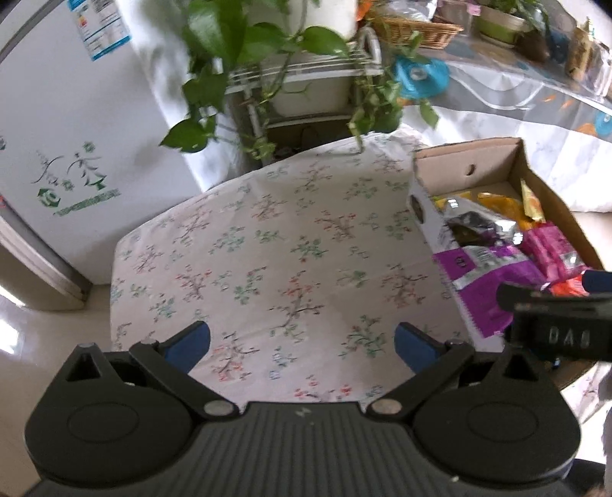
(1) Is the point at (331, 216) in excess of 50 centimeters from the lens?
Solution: No.
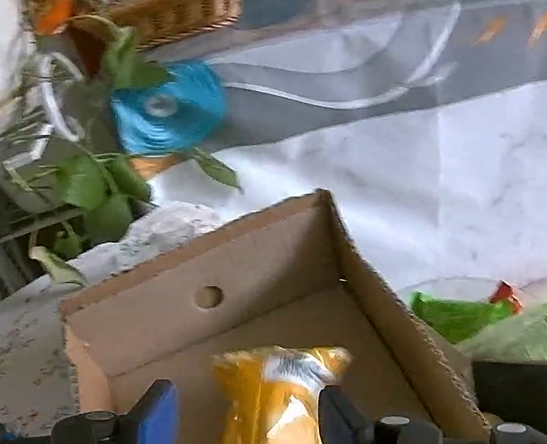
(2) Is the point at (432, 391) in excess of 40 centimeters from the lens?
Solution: No.
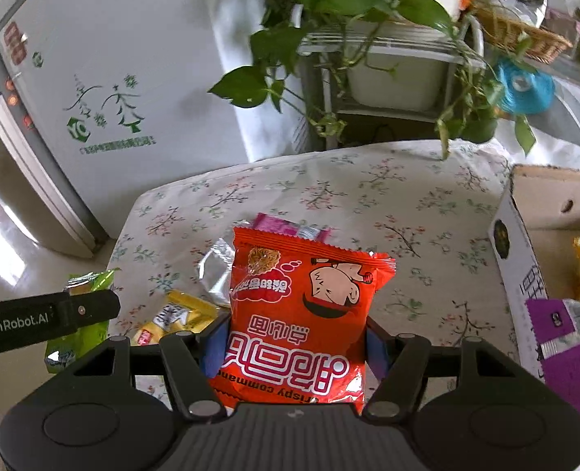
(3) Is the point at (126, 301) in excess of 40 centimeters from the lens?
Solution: No.
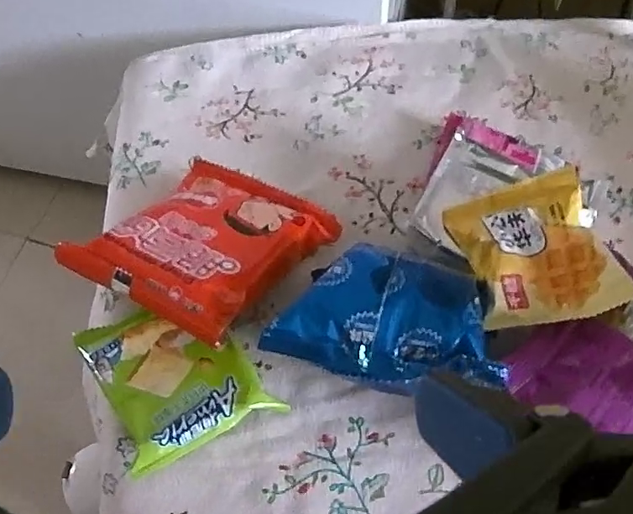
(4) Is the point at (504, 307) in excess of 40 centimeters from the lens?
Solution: No.
